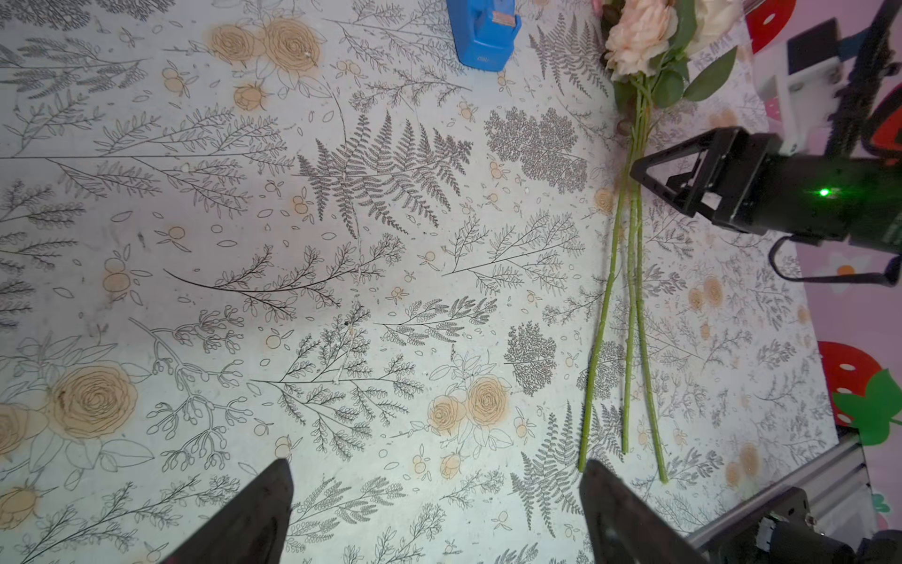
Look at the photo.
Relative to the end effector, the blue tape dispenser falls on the right.
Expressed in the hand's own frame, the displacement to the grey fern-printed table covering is 9.9 centimeters left, 3.0 centimeters up and 16.8 centimeters forward.
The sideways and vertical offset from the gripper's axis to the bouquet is 21.2 centimeters right and 16.2 centimeters up.
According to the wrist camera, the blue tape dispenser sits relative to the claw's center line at 16.1 centimeters up.
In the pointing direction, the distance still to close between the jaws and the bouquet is 32.1 centimeters.
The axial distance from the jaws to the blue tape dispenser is 27.5 centimeters.
